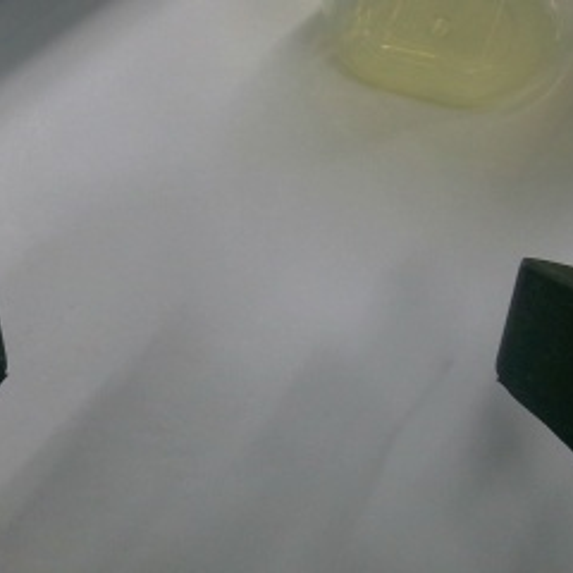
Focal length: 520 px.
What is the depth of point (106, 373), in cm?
12.8
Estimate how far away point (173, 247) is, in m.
0.143
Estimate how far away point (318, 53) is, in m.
0.172
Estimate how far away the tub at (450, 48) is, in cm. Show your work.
Actual span ~ 7.4 cm
Edge pixels: (335, 53), (569, 53)
Apparent span = 569 - 335 = 234 px
Depth = focal length * actual span / apparent span = 520 * 7.4 / 234 = 16.4 cm
